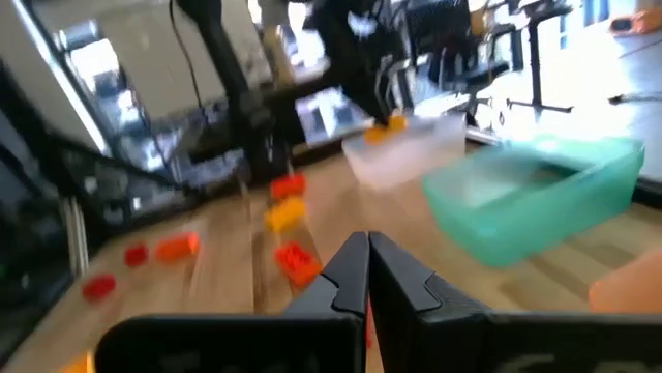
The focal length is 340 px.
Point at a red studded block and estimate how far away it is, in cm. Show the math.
Position in the image: (99, 285)
Opposite edges: (83, 288), (114, 288)
Size in the image = 114 − 83 = 31 px
Real size ≈ 4.3 cm
Depth = focal length × real size / size in the image = 340 × 4.3 / 31 = 47.2 cm
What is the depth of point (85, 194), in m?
0.662
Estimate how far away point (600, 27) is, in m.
3.813
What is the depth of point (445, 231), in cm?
39.3
